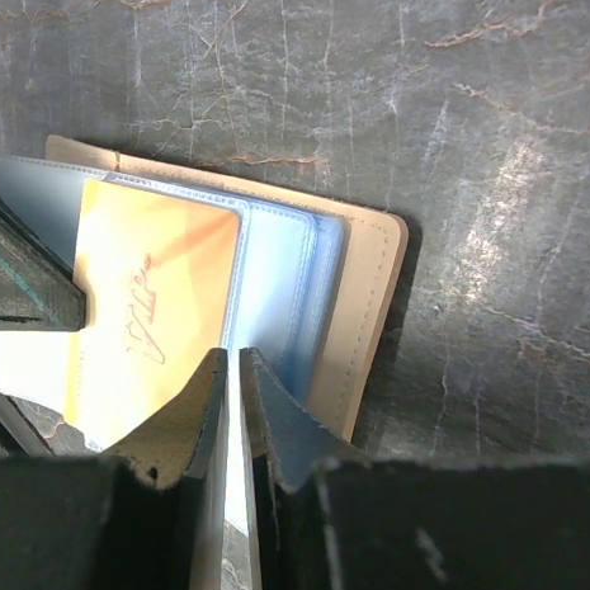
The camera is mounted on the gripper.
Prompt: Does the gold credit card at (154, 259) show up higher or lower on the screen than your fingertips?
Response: higher

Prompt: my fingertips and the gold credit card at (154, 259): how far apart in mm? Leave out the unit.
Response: 39

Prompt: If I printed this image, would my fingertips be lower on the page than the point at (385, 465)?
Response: no

